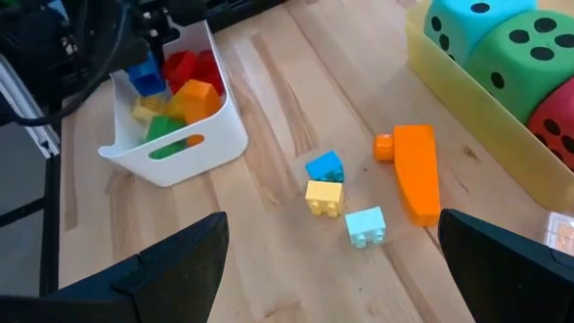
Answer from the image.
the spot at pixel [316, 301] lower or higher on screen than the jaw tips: lower
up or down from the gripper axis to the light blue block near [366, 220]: down
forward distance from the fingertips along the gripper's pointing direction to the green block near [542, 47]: 19.0 centimetres
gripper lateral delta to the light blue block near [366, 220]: right 3.7 centimetres
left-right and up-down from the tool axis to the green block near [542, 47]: right 18.4 centimetres, up 6.2 centimetres
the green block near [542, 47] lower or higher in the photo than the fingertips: higher
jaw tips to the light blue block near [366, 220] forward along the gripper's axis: 14.7 centimetres
